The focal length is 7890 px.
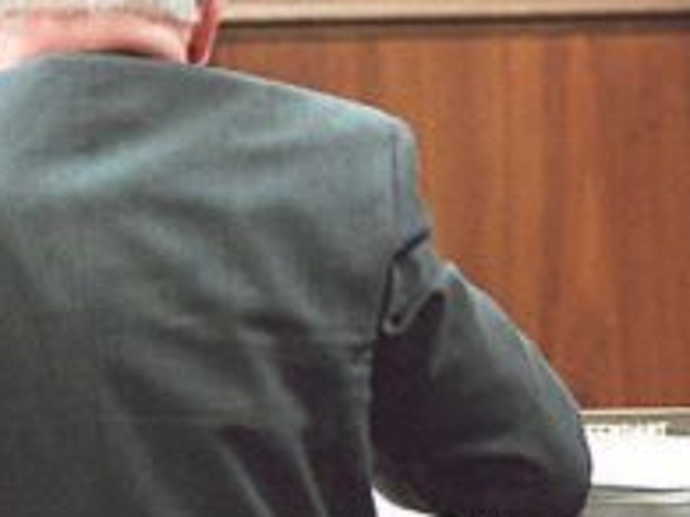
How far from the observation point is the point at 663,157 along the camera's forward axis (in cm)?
1001

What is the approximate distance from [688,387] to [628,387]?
0.29ft

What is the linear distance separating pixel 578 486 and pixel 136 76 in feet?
1.57

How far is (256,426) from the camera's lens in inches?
235

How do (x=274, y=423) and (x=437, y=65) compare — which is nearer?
(x=274, y=423)

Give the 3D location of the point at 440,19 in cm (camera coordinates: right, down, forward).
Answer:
(12, -30, 1008)

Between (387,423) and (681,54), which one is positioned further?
(681,54)

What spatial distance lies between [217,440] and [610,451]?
0.95 metres

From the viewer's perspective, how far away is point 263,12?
1013 centimetres

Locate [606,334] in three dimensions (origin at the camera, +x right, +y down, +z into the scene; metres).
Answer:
(0.33, 0.10, 10.01)

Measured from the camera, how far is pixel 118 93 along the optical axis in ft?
20.5

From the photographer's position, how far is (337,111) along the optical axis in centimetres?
626

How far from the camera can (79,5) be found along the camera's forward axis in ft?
21.3

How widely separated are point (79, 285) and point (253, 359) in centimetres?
14

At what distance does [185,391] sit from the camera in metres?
5.96

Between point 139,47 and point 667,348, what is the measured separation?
3.57 m

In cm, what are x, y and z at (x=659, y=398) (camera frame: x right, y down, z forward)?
(40, 18, 993)

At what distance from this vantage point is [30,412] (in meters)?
5.96

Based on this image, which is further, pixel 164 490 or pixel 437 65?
pixel 437 65

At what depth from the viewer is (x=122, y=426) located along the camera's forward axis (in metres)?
5.93

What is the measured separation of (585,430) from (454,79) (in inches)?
124
